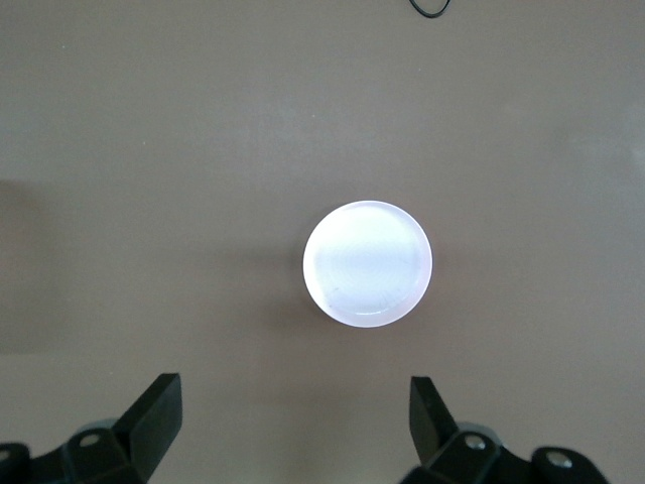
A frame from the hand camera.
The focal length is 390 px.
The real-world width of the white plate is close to 18.3 cm.
